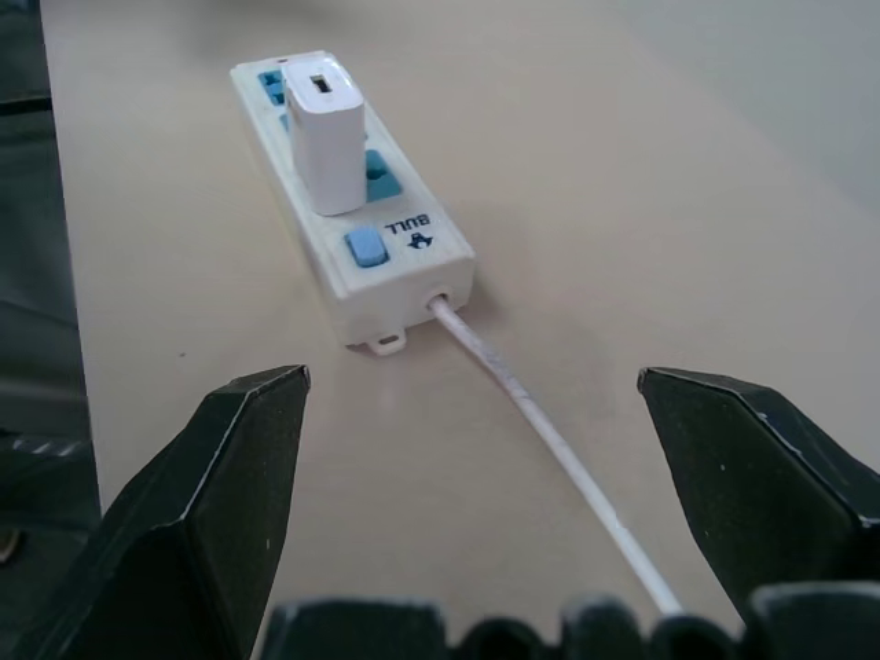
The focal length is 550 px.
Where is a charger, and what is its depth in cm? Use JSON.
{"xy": [326, 132], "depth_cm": 18.8}
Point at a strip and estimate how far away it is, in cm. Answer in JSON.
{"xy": [360, 263], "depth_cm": 19.9}
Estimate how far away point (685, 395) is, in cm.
8.6
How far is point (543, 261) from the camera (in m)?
0.254
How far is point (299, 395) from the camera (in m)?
0.099
